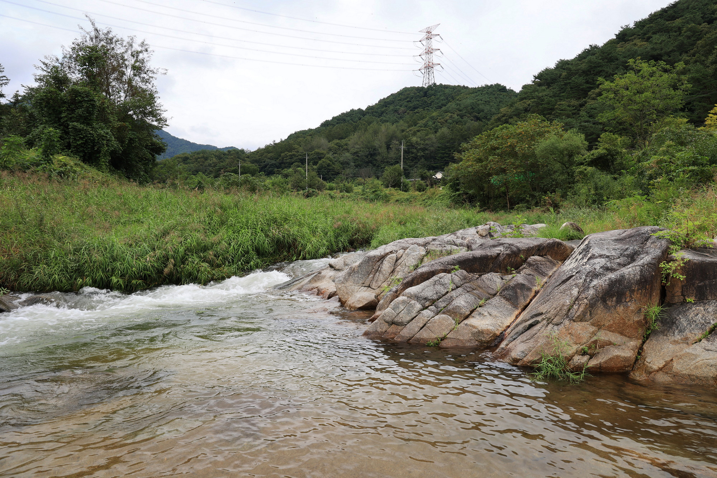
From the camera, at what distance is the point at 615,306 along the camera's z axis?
16.4 ft

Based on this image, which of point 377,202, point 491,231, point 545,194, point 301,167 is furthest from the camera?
point 301,167

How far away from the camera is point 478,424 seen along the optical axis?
3.65 metres

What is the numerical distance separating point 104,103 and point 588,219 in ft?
97.5

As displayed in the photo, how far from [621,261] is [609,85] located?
35.2 m

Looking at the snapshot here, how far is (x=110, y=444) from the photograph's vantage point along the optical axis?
3.19 meters

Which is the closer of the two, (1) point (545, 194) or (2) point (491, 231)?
(2) point (491, 231)

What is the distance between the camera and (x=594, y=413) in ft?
12.6

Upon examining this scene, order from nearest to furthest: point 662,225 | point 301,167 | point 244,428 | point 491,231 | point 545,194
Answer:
1. point 244,428
2. point 662,225
3. point 491,231
4. point 545,194
5. point 301,167

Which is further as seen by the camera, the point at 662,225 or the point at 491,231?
the point at 491,231

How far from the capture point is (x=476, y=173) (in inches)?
1286

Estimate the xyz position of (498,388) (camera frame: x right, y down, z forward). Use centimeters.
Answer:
(173, 185, 447)

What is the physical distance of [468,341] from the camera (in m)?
6.03

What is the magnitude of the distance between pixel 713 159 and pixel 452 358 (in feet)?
41.5

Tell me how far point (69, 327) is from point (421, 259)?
7.86 metres

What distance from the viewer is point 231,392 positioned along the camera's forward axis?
4.25 metres

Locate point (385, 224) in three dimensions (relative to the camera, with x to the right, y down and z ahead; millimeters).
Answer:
(1297, -714, 17531)

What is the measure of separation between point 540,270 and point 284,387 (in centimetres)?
526

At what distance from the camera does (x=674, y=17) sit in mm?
52625

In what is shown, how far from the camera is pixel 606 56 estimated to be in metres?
49.8

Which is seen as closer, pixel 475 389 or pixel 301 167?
pixel 475 389

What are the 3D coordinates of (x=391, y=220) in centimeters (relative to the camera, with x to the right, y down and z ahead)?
(165, -92, 1816)

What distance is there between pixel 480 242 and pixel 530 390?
5.22 meters
